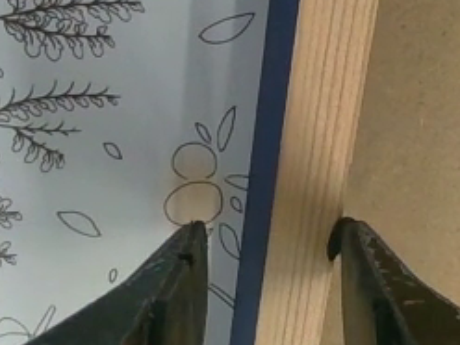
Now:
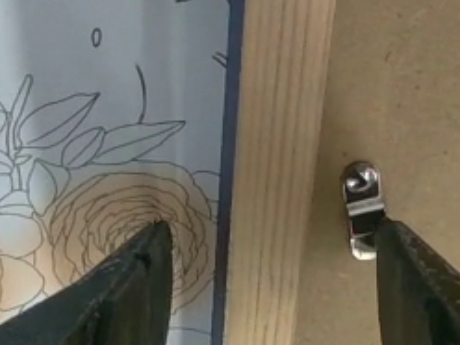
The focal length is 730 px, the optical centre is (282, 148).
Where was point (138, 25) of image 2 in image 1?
hidden
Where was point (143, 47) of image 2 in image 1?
hidden
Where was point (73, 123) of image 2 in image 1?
hidden
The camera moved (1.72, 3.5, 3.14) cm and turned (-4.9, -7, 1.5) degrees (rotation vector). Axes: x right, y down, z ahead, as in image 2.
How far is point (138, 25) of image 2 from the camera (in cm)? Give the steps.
Same point in image 1: hidden, so can't triangulate
Estimated depth ≈ 13.3 cm
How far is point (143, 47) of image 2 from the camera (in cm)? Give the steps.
Same point in image 1: hidden, so can't triangulate
Estimated depth ≈ 13.5 cm
